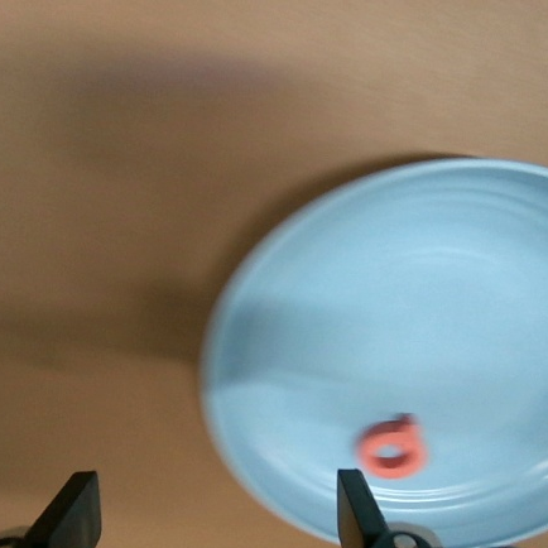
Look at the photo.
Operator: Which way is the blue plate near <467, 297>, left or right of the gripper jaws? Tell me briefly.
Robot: With the gripper as reference, the blue plate near <467, 297> sits to the right.
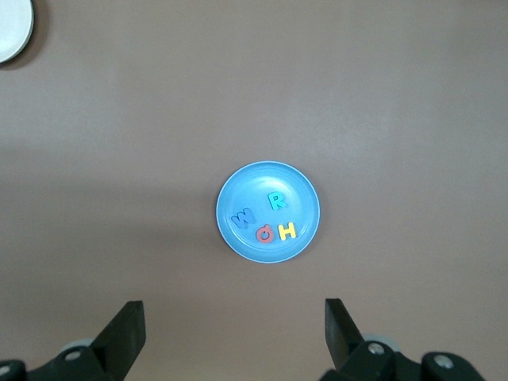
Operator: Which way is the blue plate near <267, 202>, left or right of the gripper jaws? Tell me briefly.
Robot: With the gripper as reference, the blue plate near <267, 202> sits to the right.
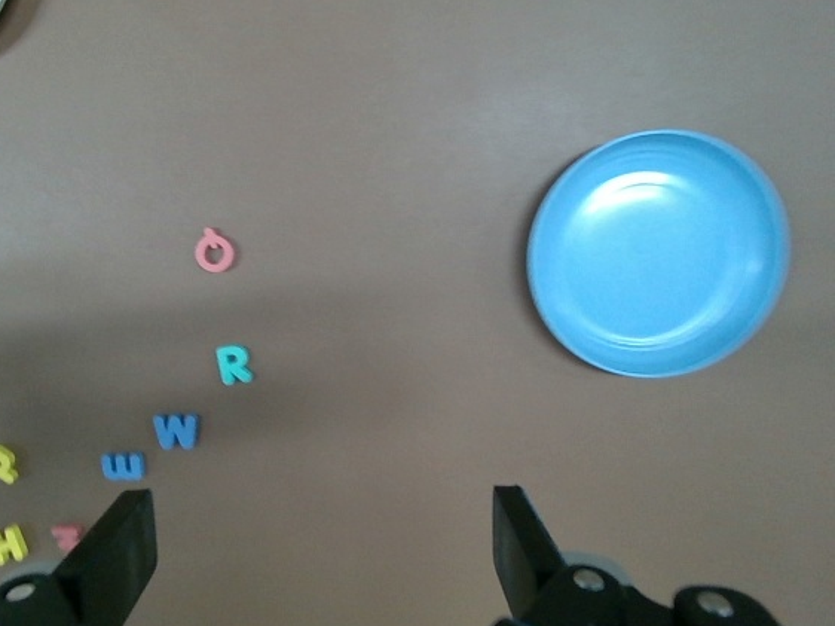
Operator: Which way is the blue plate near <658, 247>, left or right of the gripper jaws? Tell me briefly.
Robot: With the gripper as reference, the blue plate near <658, 247> sits to the right.
